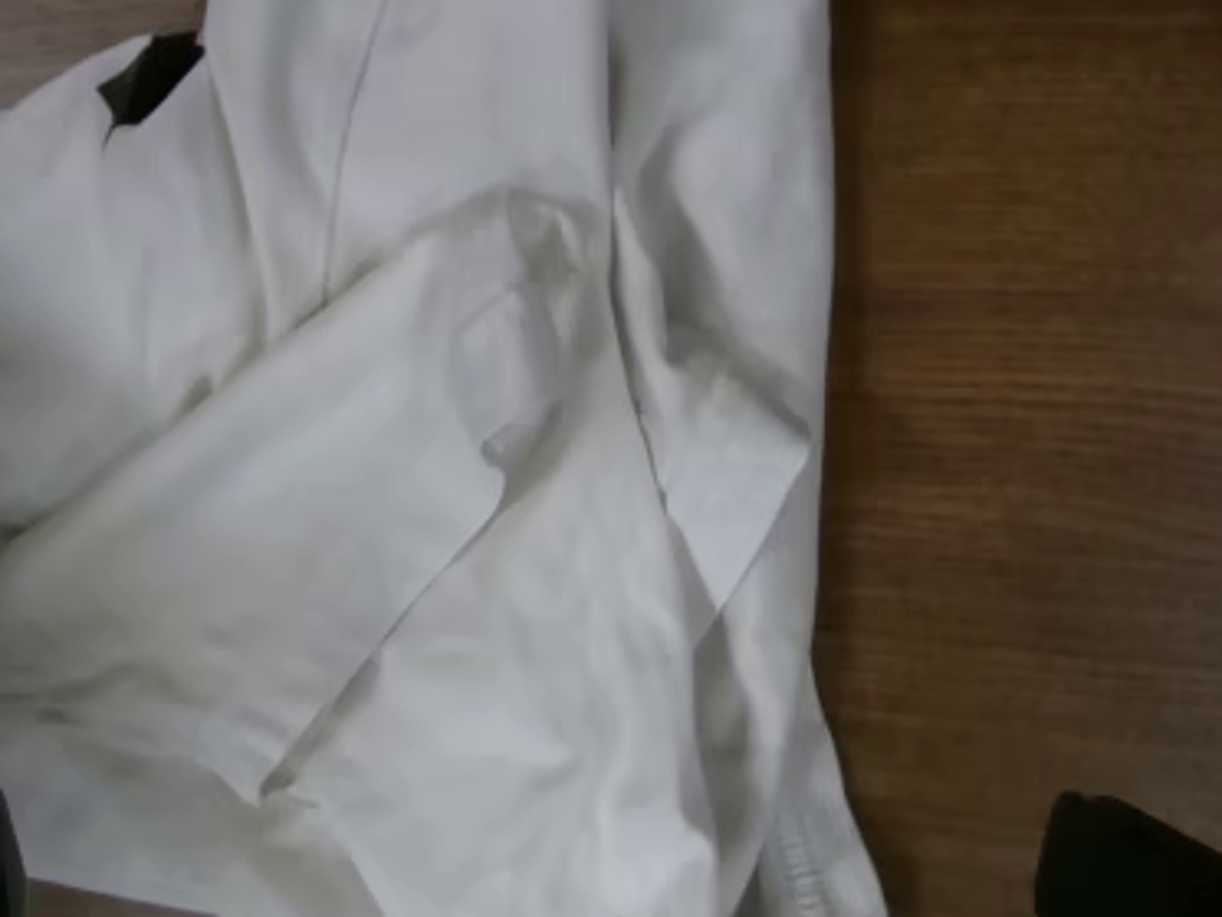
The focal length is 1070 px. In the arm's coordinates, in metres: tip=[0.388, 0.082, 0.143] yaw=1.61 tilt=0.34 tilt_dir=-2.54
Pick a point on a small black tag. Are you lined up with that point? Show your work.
Small black tag: pixel (136, 90)
Going straight down, the gripper lands at: (670, 539)
Error right in the picture ≈ -0.122 m
Error up in the picture ≈ 0.095 m
Picture right, in the arm's axes = (cos(yaw), sin(yaw)) = (cos(1.61), sin(1.61)) = (-0.039, 0.999)
Picture up, in the arm's axes = (-sin(yaw), cos(yaw)) = (-0.999, -0.039)
Move = error right × picture right + error up × picture up = -0.122 × (-0.039, 0.999) + 0.095 × (-0.999, -0.039) = (-0.090, -0.126) m
Target = tip + move = (0.388, 0.082) + (-0.090, -0.126) = (0.298, -0.044) m
Length of the move = √((-0.090)² + (-0.126)²) = 0.155 m
Lined up (within 0.02 m)? 0.155 ≥ 0.02, so no
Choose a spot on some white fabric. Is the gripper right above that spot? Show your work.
White fabric: pixel (185, 468)
Going straight down, the gripper lands at: (670, 539)
Error right in the picture ≈ -0.115 m
Error up in the picture ≈ 0.009 m
Picture right, in the arm's axes = (cos(yaw), sin(yaw)) = (cos(1.61), sin(1.61)) = (-0.039, 0.999)
Picture up, in the arm's axes = (-sin(yaw), cos(yaw)) = (-0.999, -0.039)
Move = error right × picture right + error up × picture up = -0.115 × (-0.039, 0.999) + 0.009 × (-0.999, -0.039) = (-0.005, -0.115) m
Target = tip + move = (0.388, 0.082) + (-0.005, -0.115) = (0.383, -0.033) m
Length of the move = √((-0.005)² + (-0.115)²) = 0.115 m
Lined up (within 0.02 m)? 0.115 ≥ 0.02, so no
